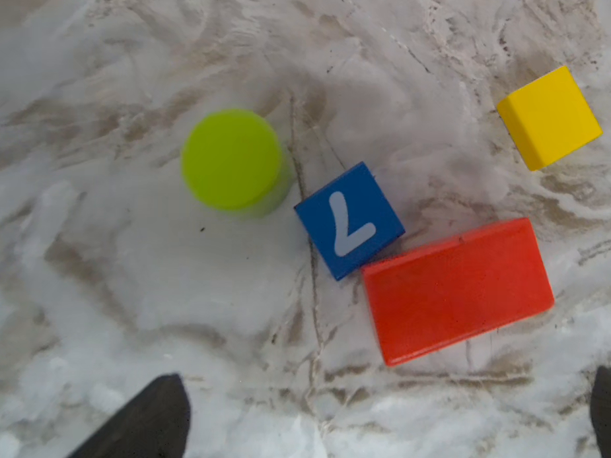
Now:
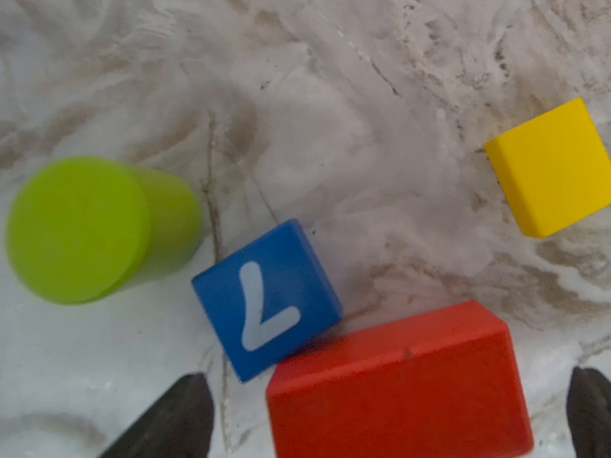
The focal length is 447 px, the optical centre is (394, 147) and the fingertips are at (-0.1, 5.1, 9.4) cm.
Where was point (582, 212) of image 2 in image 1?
[573, 145]
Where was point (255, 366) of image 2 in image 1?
[345, 269]
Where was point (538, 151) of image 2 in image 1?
[537, 103]
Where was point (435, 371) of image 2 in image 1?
[482, 252]
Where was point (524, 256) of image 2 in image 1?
[532, 187]
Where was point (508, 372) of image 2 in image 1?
[533, 251]
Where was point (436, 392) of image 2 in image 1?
[484, 267]
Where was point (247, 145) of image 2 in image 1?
[319, 114]
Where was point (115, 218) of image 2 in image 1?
[257, 150]
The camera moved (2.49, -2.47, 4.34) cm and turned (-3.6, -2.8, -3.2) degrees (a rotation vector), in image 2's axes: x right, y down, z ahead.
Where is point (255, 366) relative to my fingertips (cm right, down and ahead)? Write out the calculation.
In image 1: (345, 269)
Lens distortion: small
Without the rotation = (345, 269) rotated by (3.6, 2.8, 3.2) degrees = (362, 237)
Shift in y = 237 − 366 = -129 px
Pixels from centre = 237 − 147 = 90 px
Depth = (focal length × move down − pixels from centre × move ahead) ÷ shift = (447 × (-2.47) − 90 × 4.34) ÷ (-129) = (-1104.09 − 390.6) ÷ (-129) = -1494.69 ÷ (-129) = 11.6 cm
Right of the camera ≈ -3.6 cm
Down from the camera ≈ 5.3 cm
Offset = (right, down, depth) − fingertips = (-3.6, 5.3, 11.6) − (-0.1, 5.1, 9.4) = (-3.5, 0.2, 2.2) cm
Between the fingers? no
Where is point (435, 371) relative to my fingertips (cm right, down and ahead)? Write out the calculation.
In image 1: (482, 252)
Lens distortion: small
Without the rotation = (482, 252) rotated by (3.6, 2.8, 3.2) degrees = (498, 229)
Shift in y = 229 − 371 = -142 px
Pixels from centre = 229 − 147 = 82 px
Depth = (focal length × move down − pixels from centre × move ahead) ÷ shift = (447 × (-2.47) − 82 × 4.34) ÷ (-142) = (-1104.09 − 355.88) ÷ (-142) = -1459.97 ÷ (-142) = 10.3 cm
Right of the camera ≈ 1.0 cm
Down from the camera ≈ 4.8 cm
Offset = (right, down, depth) − fingertips = (1.0, 4.8, 10.3) − (-0.1, 5.1, 9.4) = (1.1, -0.3, 0.9) cm
Between the fingers? maybe
